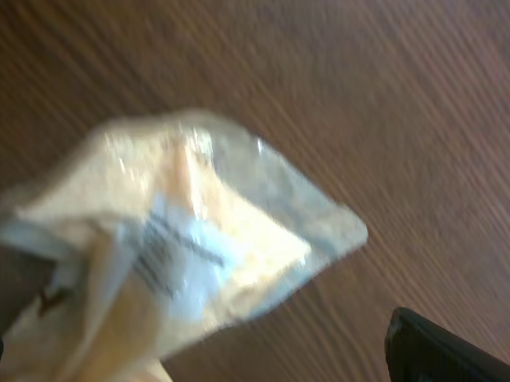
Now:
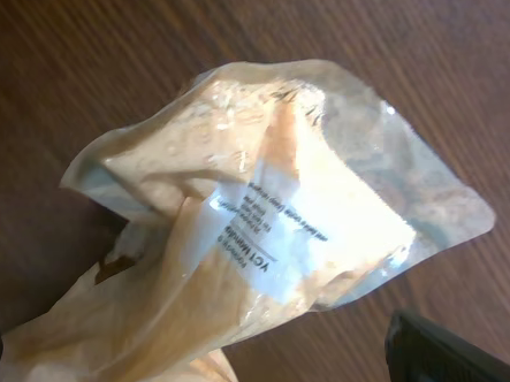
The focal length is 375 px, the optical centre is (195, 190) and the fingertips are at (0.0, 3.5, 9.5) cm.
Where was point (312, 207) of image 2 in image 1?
[209, 237]
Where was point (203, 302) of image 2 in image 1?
[127, 327]
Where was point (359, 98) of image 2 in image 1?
[238, 140]
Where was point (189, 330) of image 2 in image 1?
[116, 353]
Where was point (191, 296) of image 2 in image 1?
[117, 322]
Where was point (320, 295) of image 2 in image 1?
[230, 311]
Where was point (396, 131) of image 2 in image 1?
[274, 165]
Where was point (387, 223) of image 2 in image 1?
[281, 241]
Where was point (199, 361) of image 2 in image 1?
[137, 379]
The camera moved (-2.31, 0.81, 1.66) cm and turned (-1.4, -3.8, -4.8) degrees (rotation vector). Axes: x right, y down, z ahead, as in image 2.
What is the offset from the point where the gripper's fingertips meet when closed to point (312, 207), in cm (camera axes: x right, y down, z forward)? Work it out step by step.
Same point in image 1: (209, 237)
Lens distortion: small
Corrected for the turn = (209, 237) rotated by (1.4, 3.8, 4.8) degrees = (230, 230)
Parallax in x = 230 − 312 = -82 px
Pixels from centre = 230 − 195 = 35 px
Depth = (focal length × move right − pixels from centre × move ahead) ÷ parallax = (375 × (-2.31) − 35 × 1.66) ÷ (-82) = (-866.25 − 58.1) ÷ (-82) = -924.35 ÷ (-82) = 11.3 cm
Right of the camera = (x − centre x) × depth ÷ focal length = (312 − 195) × 11.3 ÷ 375 = 3.5 cm
Down from the camera = (y − centre y) × depth ÷ focal length = (207 − 190) × 11.3 ÷ 375 = 0.5 cm
Offset = (right, down, depth) − fingertips = (3.5, 0.5, 11.3) − (0.0, 3.5, 9.5) = (3.5, -3.0, 1.8) cm
Would closing now pinch that exact spot? no
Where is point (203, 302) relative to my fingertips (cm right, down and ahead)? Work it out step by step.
Same point in image 1: (127, 327)
Lens distortion: small
Corrected for the turn = (127, 327) rotated by (1.4, 3.8, 4.8) degrees = (142, 310)
Parallax in x = 142 − 203 = -61 px
Pixels from centre = 142 − 195 = -53 px
Depth = (focal length × move right − pixels from centre × move ahead) ÷ parallax = (375 × (-2.31) − (-53) × 1.66) ÷ (-61) = (-866.25 − (-87.98)) ÷ (-61) = -778.27 ÷ (-61) = 12.8 cm
Right of the camera = (x − centre x) × depth ÷ focal length = (203 − 195) × 12.8 ÷ 375 = 0.3 cm
Down from the camera = (y − centre y) × depth ÷ focal length = (302 − 190) × 12.8 ÷ 375 = 3.8 cm
Offset = (right, down, depth) − fingertips = (0.3, 3.8, 12.8) − (0.0, 3.5, 9.5) = (0.3, 0.3, 3.3) cm
Would closing now pinch that exact spot? no
